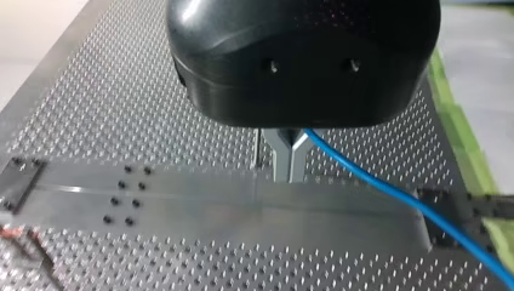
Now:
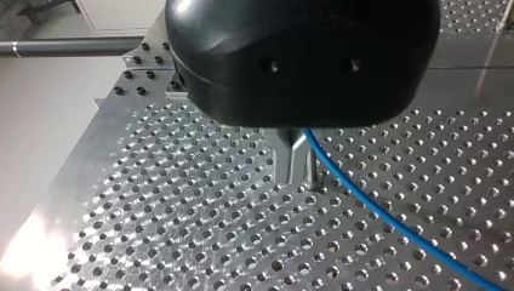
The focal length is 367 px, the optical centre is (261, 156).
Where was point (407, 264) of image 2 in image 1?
out of view
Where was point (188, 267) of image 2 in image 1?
out of view
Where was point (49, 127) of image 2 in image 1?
out of view
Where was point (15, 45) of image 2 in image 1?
out of view
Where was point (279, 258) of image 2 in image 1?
out of view
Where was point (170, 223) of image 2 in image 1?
out of view
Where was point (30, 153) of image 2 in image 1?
out of view
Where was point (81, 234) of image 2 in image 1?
out of view
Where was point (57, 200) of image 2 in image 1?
out of view
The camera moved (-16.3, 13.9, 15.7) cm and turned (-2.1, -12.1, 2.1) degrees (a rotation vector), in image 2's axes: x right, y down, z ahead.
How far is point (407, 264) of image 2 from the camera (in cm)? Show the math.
Same point in image 1: out of view, so can't triangulate
Estimated depth ≈ 26.3 cm
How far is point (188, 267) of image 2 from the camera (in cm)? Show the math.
Same point in image 1: out of view, so can't triangulate
Estimated depth ≈ 28.6 cm
